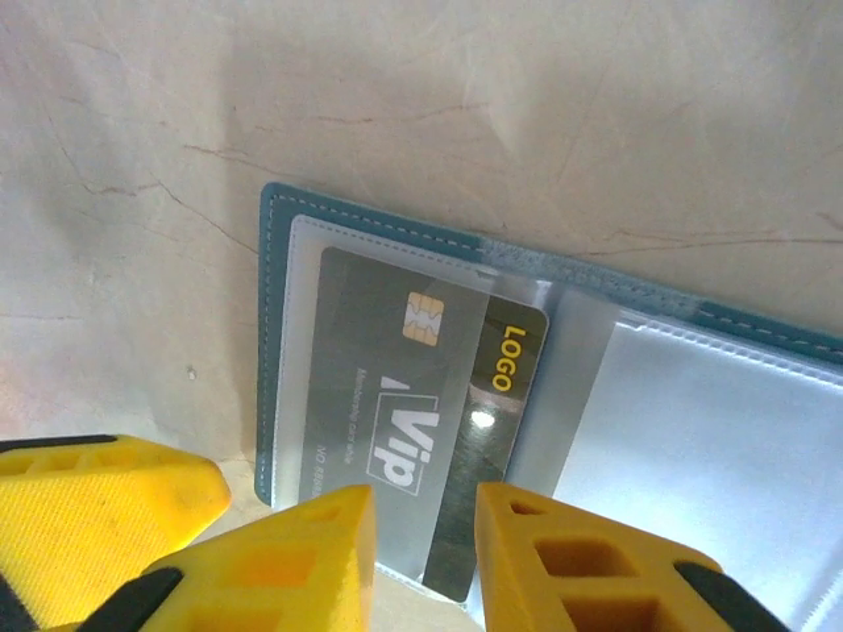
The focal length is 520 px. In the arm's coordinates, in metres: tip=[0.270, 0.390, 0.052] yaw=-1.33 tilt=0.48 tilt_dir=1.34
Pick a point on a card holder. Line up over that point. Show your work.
Card holder: pixel (672, 407)
Spot straight below the gripper: (474, 444)
Offset right in the picture ≈ 0.039 m
Offset up in the picture ≈ 0.016 m
Picture right, in the arm's axes = (cos(yaw), sin(yaw)) = (cos(-1.33), sin(-1.33)) = (0.238, -0.971)
Picture up, in the arm's axes = (-sin(yaw), cos(yaw)) = (0.971, 0.238)
Move = offset right × picture right + offset up × picture up = 0.039 × (0.238, -0.971) + 0.016 × (0.971, 0.238) = (0.025, -0.034) m
New position = tip + move = (0.270, 0.390) + (0.025, -0.034) = (0.295, 0.356) m
Length of the move = √(0.025² + (-0.034)²) = 0.042 m
Lined up already (within 0.02 m)? 0.042 ≥ 0.02, so no
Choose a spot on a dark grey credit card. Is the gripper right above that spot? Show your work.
Dark grey credit card: pixel (397, 358)
Spot straight below the gripper: (474, 444)
Offset right in the picture ≈ -0.019 m
Offset up in the picture ≈ 0.018 m
Picture right, in the arm's axes = (cos(yaw), sin(yaw)) = (cos(-1.33), sin(-1.33)) = (0.238, -0.971)
Picture up, in the arm's axes = (-sin(yaw), cos(yaw)) = (0.971, 0.238)
Move = offset right × picture right + offset up × picture up = -0.019 × (0.238, -0.971) + 0.018 × (0.971, 0.238) = (0.013, 0.023) m
New position = tip + move = (0.270, 0.390) + (0.013, 0.023) = (0.283, 0.413) m
Length of the move = √(0.013² + 0.023²) = 0.026 m
Lined up (within 0.02 m)? 0.026 ≥ 0.02, so no
